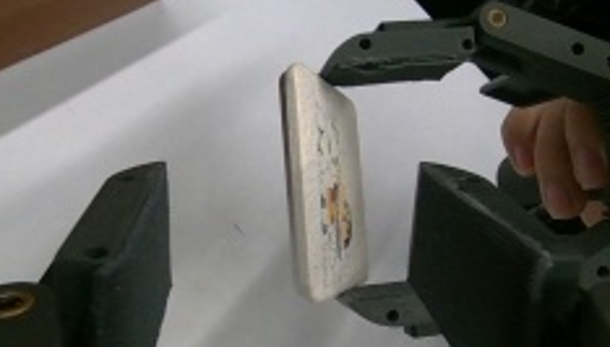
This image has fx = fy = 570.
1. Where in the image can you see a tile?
[324, 183]
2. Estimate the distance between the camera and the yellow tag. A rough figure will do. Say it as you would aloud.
Not in this picture
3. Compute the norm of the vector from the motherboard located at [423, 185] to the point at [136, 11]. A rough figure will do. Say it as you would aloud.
No motherboard in this image
